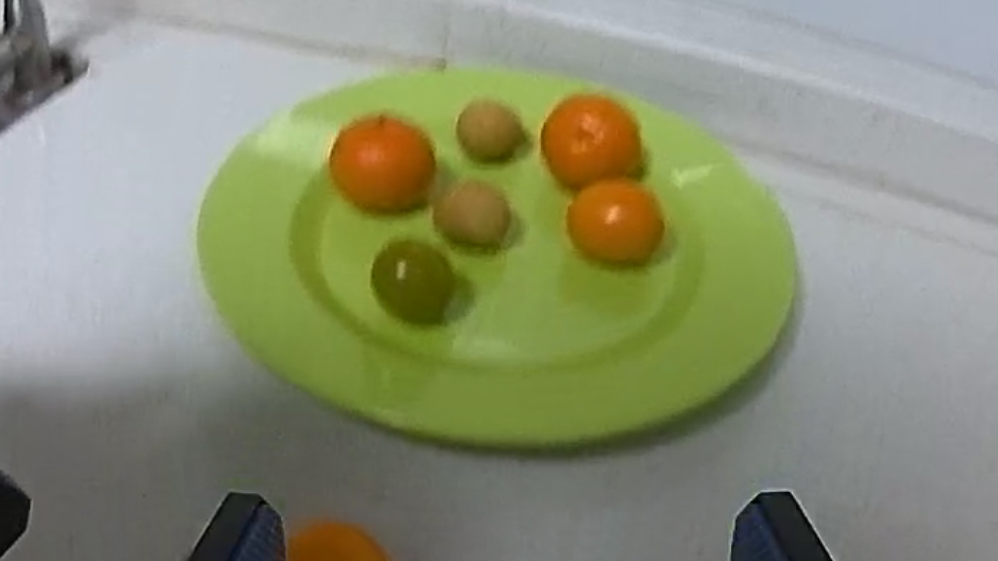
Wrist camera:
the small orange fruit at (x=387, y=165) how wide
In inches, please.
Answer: About 1.6 inches, judging by the image.
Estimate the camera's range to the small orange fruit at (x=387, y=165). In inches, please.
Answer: Roughly 13.0 inches from the viewpoint.
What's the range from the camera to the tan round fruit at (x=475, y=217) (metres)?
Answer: The camera is 0.321 metres from the tan round fruit at (x=475, y=217).
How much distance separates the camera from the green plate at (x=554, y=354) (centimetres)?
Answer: 29.3 centimetres, roughly.
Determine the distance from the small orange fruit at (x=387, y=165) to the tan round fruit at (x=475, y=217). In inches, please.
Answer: Around 1.6 inches.
